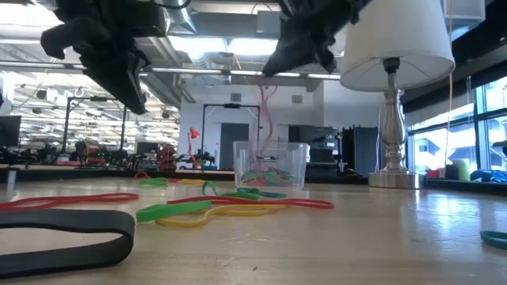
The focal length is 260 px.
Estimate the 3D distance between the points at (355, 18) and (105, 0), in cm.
31.7
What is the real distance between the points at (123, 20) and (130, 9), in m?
0.02
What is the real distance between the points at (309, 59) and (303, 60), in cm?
0.9
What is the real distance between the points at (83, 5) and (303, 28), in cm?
26.3
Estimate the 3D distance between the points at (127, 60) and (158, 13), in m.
0.07
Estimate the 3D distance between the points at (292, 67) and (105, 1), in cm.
25.0
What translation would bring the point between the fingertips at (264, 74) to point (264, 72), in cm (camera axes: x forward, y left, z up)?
-0.5, 0.0, 0.2
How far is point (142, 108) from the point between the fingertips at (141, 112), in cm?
0.9
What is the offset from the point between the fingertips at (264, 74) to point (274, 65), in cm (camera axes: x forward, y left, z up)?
-1.6, -1.3, 0.9
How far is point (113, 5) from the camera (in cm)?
31.2
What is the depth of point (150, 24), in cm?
31.6
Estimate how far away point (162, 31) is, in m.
0.34
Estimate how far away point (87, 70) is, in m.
0.30
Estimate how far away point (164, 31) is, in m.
0.35
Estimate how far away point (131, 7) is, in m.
0.31
